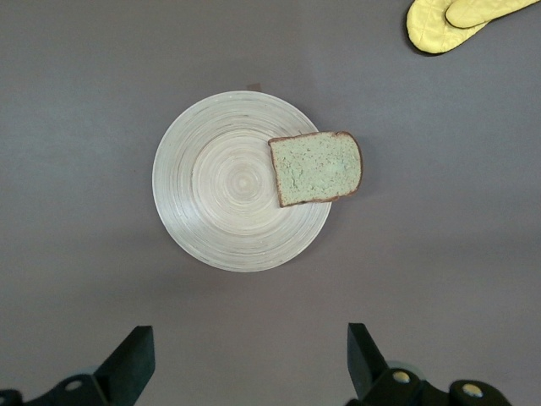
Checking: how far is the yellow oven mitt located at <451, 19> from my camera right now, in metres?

0.510 m

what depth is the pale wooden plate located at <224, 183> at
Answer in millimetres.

574 mm

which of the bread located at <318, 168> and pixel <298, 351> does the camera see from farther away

pixel <298, 351>

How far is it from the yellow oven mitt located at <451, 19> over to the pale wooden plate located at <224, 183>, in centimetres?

44.9 cm

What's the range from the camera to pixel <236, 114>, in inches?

21.3 in

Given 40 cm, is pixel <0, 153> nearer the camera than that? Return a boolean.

false

